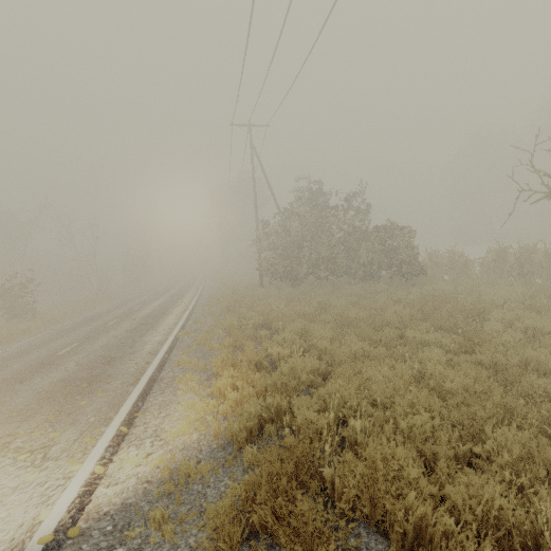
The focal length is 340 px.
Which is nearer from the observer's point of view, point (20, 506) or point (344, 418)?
point (20, 506)

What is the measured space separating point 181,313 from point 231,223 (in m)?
31.7

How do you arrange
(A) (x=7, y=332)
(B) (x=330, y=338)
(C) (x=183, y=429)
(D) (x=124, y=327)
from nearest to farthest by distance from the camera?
(C) (x=183, y=429) < (B) (x=330, y=338) < (D) (x=124, y=327) < (A) (x=7, y=332)

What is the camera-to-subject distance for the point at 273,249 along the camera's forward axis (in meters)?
23.7

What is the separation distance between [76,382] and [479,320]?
10.9 meters

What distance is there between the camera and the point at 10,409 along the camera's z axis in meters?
6.85

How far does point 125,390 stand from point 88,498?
339 cm

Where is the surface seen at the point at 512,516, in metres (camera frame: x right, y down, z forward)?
(2.10, 2.15, 3.03)

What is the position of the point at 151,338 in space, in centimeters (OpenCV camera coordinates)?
(-447, 230, 1213)

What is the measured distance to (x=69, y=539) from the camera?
139 inches

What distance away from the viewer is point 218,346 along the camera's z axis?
1032 centimetres

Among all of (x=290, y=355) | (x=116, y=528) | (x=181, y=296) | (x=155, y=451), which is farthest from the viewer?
(x=181, y=296)

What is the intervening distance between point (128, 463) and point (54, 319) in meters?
21.7

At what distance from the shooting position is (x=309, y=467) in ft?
13.5

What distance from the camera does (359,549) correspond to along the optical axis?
10.1ft

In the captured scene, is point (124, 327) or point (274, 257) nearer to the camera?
point (124, 327)

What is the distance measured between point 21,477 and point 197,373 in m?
4.15

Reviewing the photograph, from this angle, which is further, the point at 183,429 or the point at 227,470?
the point at 183,429

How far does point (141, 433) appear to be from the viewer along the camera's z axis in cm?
568

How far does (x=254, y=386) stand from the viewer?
6.79m
